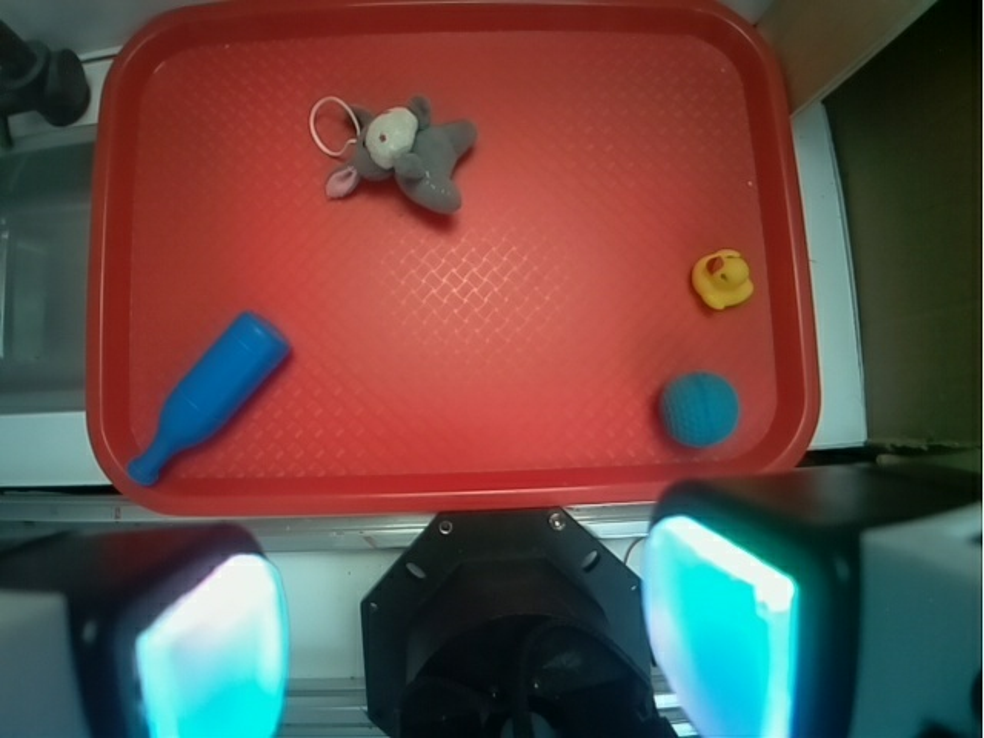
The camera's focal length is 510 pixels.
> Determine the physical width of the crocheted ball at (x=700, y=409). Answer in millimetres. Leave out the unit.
40
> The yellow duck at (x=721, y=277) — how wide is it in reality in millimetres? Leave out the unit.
32
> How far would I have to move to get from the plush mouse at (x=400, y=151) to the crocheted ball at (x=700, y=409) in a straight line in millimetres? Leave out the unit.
200
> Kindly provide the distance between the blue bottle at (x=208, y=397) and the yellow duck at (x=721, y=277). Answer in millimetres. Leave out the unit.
282
